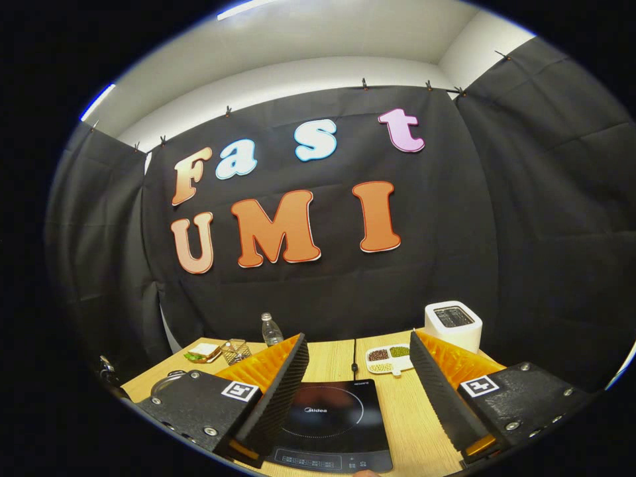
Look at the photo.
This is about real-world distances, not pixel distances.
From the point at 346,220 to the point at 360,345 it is 55 centimetres.
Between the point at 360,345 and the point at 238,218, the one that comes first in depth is the point at 360,345.
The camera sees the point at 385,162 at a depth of 83 centimetres.
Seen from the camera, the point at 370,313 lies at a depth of 81 centimetres.
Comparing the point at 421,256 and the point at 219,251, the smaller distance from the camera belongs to the point at 421,256.
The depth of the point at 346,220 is 84 centimetres.
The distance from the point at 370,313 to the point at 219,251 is 73 centimetres.
